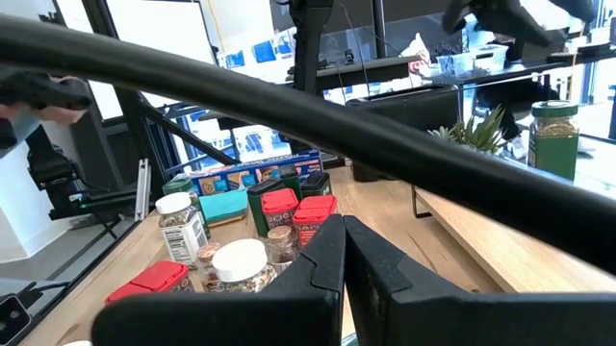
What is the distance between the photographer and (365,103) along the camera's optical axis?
2.003ft

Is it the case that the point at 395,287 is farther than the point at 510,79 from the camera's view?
No

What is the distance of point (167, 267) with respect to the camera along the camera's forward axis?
1.022 ft

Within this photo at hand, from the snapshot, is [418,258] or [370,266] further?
[418,258]

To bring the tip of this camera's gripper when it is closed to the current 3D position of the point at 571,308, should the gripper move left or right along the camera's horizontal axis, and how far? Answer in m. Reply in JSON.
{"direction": "right", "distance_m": 0.018}

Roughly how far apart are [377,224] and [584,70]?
12.321ft

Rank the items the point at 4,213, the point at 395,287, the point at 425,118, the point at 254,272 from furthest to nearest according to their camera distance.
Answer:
1. the point at 4,213
2. the point at 425,118
3. the point at 254,272
4. the point at 395,287

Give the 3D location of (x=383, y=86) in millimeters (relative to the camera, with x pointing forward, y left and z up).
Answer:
(1109, -256, 316)

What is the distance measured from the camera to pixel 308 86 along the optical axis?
611 millimetres

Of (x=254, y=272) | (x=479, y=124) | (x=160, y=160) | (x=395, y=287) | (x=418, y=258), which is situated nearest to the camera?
(x=395, y=287)

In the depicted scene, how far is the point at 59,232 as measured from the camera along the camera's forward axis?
2.587 meters

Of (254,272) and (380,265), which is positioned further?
(254,272)

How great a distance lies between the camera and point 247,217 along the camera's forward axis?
58.4 cm

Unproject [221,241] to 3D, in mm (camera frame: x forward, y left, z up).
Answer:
(517, 149, -111)

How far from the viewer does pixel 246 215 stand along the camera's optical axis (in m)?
0.589

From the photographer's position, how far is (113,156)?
237.9 centimetres

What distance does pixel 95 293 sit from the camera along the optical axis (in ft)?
1.438

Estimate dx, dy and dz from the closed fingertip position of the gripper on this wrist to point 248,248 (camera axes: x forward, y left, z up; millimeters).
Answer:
(162, 65, -46)

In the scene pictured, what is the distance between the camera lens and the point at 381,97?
2.261 ft

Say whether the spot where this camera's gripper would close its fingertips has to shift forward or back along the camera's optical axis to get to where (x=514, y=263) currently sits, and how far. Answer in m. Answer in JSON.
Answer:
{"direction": "forward", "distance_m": 0.177}

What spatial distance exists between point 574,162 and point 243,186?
0.586m

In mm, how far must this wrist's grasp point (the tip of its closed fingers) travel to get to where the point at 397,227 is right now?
376

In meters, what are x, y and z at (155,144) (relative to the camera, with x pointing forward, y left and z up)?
(0.737, 0.371, 0.071)

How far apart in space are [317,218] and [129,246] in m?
0.400

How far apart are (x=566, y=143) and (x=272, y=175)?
0.517 m

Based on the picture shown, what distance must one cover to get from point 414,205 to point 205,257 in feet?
1.064

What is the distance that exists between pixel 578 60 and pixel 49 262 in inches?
157.25
